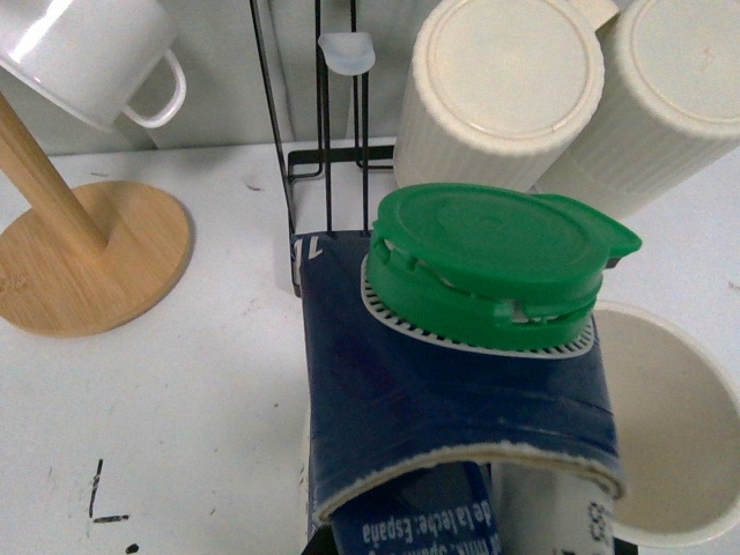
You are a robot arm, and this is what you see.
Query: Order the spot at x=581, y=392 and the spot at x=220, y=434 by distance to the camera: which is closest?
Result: The nearer one is the spot at x=581, y=392.
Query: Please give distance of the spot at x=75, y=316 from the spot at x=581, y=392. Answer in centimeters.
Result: Around 29.2 centimeters.
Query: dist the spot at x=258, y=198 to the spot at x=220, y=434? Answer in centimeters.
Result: Around 17.7 centimeters.
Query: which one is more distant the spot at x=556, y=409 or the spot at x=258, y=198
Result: The spot at x=258, y=198 is the more distant one.
